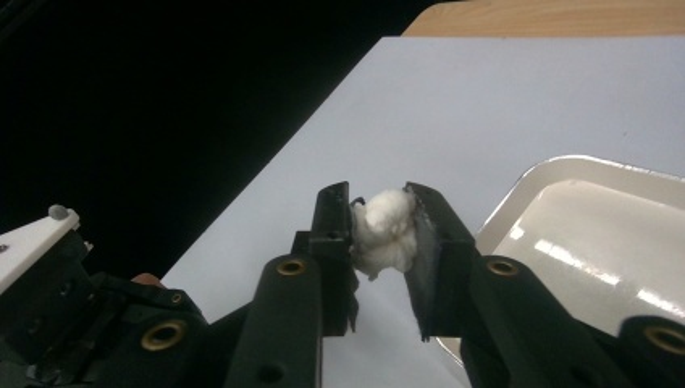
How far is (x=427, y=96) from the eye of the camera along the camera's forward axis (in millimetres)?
376

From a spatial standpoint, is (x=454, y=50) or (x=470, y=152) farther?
(x=454, y=50)

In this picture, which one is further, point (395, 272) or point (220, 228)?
point (220, 228)

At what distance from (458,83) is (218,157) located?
2.043 ft

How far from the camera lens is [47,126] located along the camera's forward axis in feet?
2.351

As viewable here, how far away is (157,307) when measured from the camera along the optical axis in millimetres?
184

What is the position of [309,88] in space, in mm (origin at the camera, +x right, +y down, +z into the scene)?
(-74, -240, 800)

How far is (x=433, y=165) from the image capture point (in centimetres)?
31.2

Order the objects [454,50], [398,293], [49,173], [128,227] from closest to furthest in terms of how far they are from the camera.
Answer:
[398,293] → [454,50] → [49,173] → [128,227]

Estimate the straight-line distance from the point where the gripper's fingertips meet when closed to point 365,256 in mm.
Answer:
23

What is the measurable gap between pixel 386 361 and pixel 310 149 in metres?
0.277

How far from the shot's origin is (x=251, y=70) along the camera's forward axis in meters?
0.758

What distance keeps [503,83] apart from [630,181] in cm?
15.6

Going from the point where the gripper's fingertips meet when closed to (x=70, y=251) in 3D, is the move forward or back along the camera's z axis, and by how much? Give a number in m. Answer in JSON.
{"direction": "forward", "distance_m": 0.052}

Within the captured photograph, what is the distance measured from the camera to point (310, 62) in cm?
77.4

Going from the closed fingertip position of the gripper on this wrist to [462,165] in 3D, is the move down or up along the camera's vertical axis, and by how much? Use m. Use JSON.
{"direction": "up", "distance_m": 0.030}

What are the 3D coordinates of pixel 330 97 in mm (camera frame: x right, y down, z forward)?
(-16, -135, 494)

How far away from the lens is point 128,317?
17.8 centimetres

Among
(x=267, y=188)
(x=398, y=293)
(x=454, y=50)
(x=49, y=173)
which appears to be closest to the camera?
(x=398, y=293)

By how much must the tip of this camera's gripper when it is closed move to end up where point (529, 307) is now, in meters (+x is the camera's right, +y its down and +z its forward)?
(0.023, 0.013, -0.053)

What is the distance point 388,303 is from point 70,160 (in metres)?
0.810

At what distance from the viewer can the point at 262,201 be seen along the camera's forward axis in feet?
1.424

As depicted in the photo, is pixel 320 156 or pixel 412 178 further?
pixel 320 156

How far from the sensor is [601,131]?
0.798ft

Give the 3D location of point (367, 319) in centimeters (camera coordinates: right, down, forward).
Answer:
(1.9, 9.3, 26.0)

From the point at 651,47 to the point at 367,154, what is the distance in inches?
9.56

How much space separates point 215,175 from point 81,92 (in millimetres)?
309
